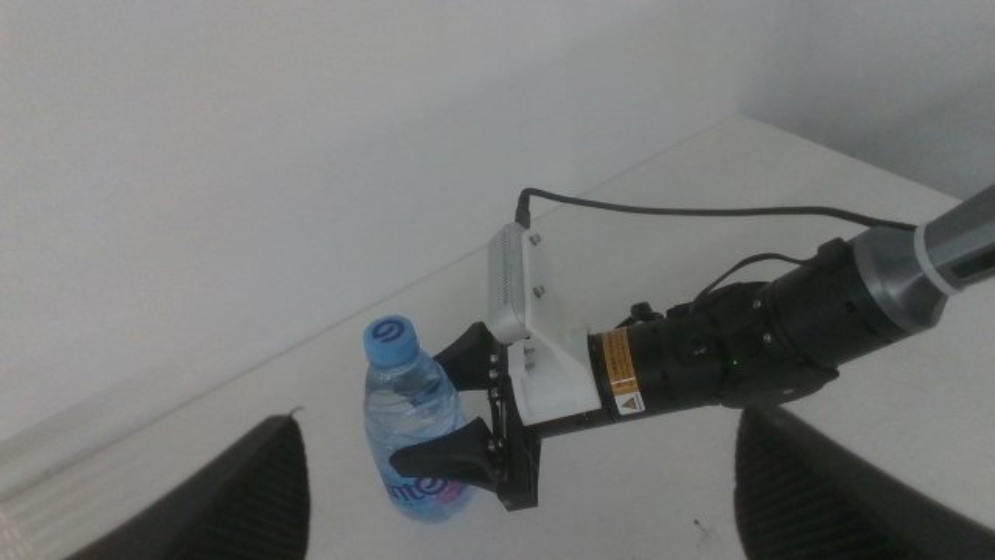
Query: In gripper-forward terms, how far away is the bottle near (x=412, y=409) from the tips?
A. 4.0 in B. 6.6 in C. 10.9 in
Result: C.
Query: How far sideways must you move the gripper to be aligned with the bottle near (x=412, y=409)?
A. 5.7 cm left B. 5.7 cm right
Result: A.
